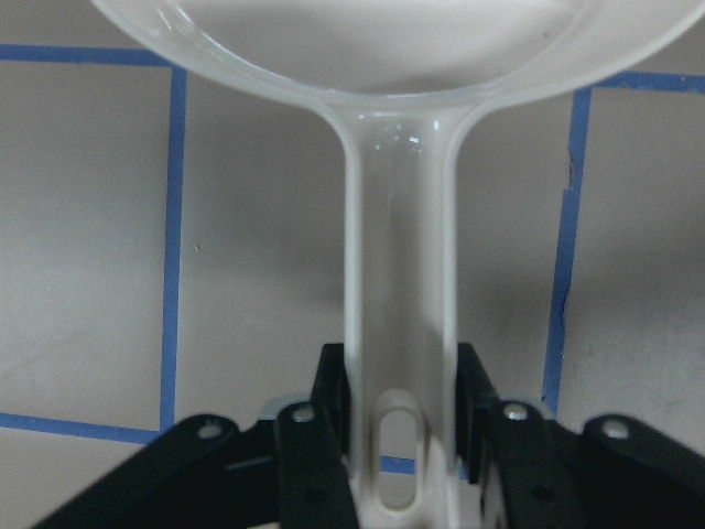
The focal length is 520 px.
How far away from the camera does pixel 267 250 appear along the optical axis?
1.035 ft

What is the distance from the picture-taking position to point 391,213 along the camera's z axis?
0.149 m

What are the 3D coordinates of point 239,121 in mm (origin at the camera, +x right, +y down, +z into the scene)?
(-73, -84, 310)

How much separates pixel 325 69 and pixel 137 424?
0.857 feet

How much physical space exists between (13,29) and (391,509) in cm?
35.2

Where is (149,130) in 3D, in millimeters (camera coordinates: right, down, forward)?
(-129, -80, 314)

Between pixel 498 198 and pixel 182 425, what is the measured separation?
9.51 inches

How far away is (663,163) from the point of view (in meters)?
0.296

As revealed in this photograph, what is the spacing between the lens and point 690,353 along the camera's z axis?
30.3cm

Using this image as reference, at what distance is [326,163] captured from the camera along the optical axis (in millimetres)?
309

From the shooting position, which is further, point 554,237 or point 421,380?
point 554,237

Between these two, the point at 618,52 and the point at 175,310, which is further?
the point at 175,310

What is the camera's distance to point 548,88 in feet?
0.504

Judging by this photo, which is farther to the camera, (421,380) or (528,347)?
(528,347)

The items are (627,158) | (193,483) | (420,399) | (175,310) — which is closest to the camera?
(193,483)

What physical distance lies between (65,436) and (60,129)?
0.197m

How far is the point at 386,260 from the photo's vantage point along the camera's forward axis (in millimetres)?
148

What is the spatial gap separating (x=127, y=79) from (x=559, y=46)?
9.93 inches

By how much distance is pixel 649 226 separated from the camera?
29.9cm

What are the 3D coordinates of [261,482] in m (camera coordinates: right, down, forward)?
(-0.020, 0.044, 0.103)

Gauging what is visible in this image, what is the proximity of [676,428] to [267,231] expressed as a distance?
27.3 cm

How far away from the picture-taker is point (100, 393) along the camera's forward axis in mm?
331

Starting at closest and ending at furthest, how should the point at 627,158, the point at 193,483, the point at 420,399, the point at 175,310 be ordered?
the point at 193,483
the point at 420,399
the point at 627,158
the point at 175,310
